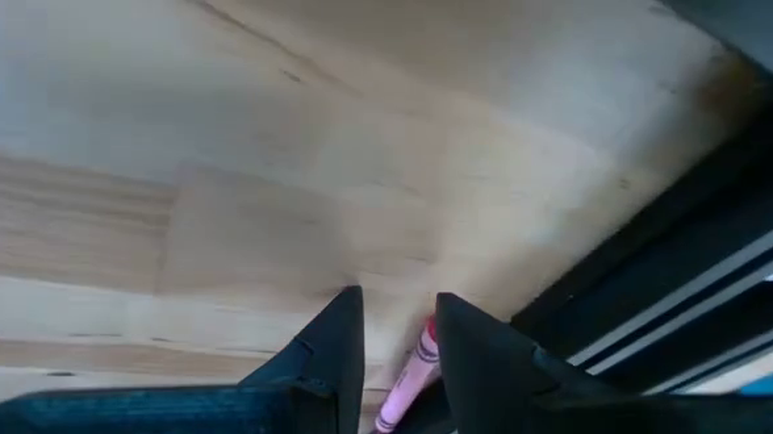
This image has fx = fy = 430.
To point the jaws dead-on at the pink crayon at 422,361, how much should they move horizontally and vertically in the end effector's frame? The sideways and vertical offset from the gripper's axis to the pink crayon at 422,361 is 5 millimeters to the right and 29 millimeters down.
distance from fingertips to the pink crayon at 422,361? The fingertips are 33 millimeters from the pink crayon at 422,361.
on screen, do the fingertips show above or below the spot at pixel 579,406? The fingertips appear above the spot at pixel 579,406 in the image.
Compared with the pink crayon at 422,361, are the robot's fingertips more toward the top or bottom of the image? The robot's fingertips are closer to the top edge than the pink crayon at 422,361.
